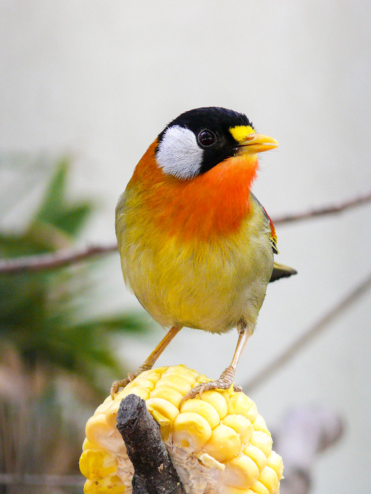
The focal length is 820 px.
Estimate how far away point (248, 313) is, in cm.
25.3
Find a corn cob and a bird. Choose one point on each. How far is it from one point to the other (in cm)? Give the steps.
Corn cob: pixel (189, 438), depth ~ 20.0 cm
Bird: pixel (197, 232), depth ~ 24.1 cm
Gap in the image plane ~ 5.1 cm
Depth gap = 24.1 - 20.0 = 4.1 cm
Distance = sqrt(gap in the image plane**2 + depth gap**2) = sqrt(5.1**2 + 4.1**2) = 6.5 cm
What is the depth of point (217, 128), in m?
0.242
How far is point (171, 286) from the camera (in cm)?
23.9
